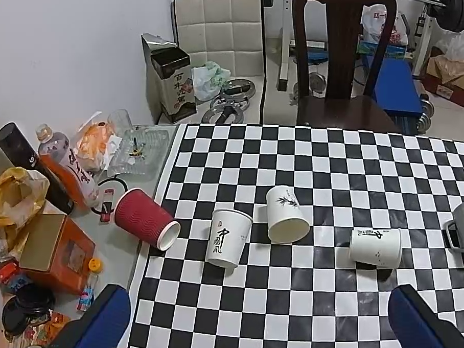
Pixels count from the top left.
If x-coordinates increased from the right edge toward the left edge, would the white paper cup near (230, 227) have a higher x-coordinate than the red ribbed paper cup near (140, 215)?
No.
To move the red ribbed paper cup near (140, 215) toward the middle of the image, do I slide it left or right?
Right.
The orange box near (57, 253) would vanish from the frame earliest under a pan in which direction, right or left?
Right.
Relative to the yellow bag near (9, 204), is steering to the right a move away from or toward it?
Away from.
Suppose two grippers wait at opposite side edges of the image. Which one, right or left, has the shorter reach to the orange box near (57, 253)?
Left.
